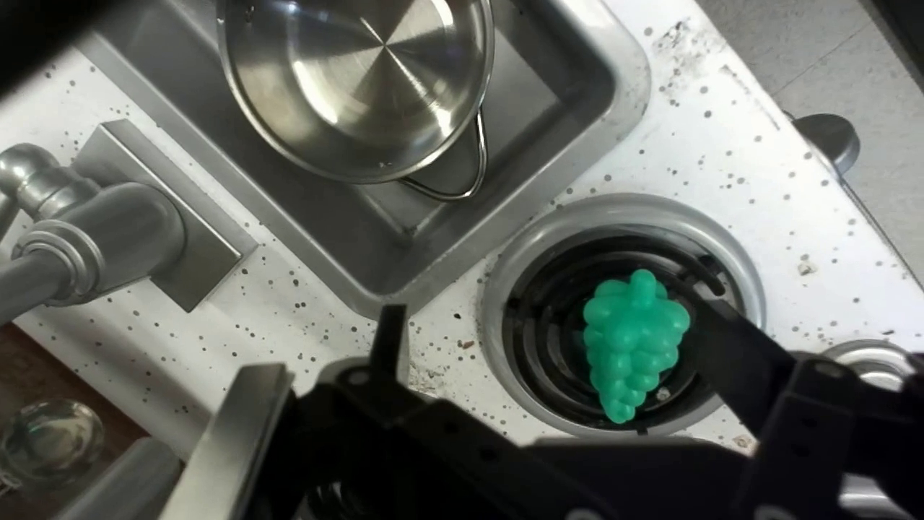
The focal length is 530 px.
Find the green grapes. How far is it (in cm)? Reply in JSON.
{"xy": [631, 339], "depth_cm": 20.6}
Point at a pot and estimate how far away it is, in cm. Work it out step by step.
Position in the image: (361, 129)
Endpoints: (234, 92), (484, 92)
Span in the image = 484 − 234 = 250 px
True span ≈ 12.1 cm
Depth = focal length × true span / span in the image = 530 × 12.1 / 250 = 25.7 cm
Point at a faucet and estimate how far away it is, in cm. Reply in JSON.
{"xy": [107, 230], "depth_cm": 22.1}
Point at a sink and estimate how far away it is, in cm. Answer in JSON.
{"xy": [481, 234], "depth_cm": 25.4}
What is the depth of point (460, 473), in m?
0.079
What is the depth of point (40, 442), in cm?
21.5
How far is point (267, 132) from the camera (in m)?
0.259
